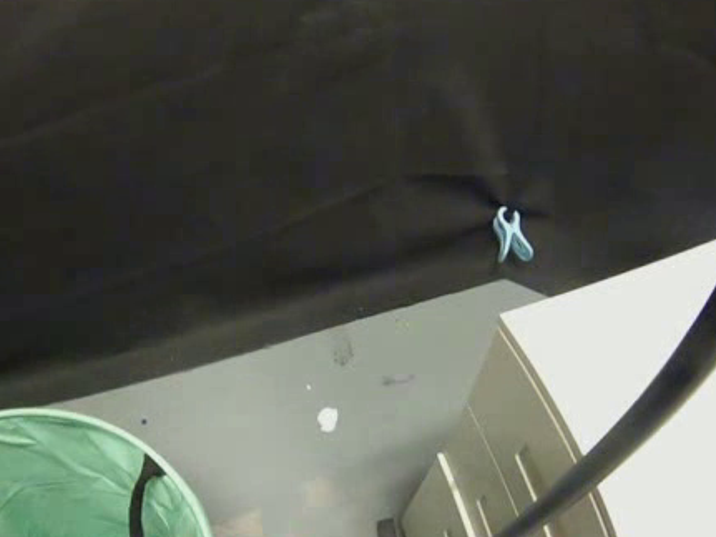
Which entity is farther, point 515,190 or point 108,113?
point 515,190

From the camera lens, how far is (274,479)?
801mm

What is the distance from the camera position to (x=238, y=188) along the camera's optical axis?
75.7 centimetres

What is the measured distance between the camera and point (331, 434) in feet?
2.816

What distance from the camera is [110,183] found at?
66.1 cm

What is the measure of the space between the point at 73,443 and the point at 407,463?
20.88 inches

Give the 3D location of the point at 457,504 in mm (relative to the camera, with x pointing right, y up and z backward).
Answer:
(119, -244, -477)

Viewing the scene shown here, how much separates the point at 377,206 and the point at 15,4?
62.3 cm

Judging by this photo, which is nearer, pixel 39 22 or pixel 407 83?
pixel 39 22

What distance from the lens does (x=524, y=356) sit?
35.7 cm

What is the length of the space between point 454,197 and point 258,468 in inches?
24.39

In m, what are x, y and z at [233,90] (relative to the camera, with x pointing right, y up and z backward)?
(-0.140, 0.264, -0.656)

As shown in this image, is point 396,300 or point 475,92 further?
point 396,300

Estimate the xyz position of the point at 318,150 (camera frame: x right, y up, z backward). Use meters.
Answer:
(-0.047, 0.192, -0.769)

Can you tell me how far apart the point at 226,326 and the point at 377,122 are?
486mm

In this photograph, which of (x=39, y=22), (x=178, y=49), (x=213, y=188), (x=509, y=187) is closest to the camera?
(x=39, y=22)

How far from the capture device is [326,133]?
75.7cm

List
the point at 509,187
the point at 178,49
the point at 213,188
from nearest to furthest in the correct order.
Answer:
1. the point at 178,49
2. the point at 213,188
3. the point at 509,187

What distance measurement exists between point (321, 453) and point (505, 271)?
0.532 m

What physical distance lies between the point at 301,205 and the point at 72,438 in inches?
20.33

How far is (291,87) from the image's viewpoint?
68.6 centimetres

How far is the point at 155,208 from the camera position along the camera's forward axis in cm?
72.0

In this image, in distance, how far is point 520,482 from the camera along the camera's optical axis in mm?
371
